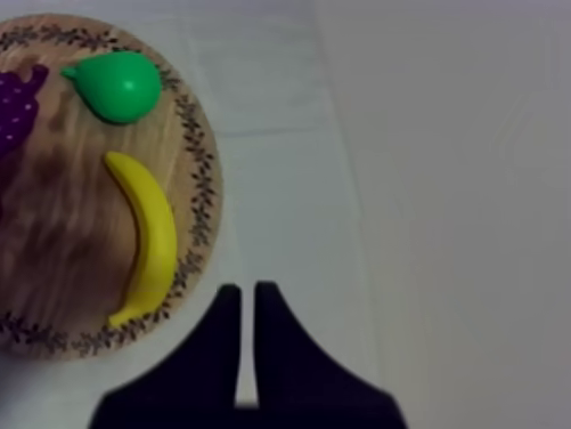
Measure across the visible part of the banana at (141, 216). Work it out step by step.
True span ≈ 12.5 cm
Opposite edges: (140, 163), (143, 314)
Span in the image = √((143 - 140)² + (314 - 163)²) = 151 px
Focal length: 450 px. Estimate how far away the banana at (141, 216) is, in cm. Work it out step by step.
Distance = focal length × true span / span in the image = 450 × 12.5 / 151 = 37.3 cm
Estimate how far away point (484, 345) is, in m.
0.45
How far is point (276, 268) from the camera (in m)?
0.47
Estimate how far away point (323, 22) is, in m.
0.55
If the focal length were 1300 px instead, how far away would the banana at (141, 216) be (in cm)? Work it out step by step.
Distance = focal length × true span / span in the image = 1300 × 12.5 / 151 = 107.6 cm
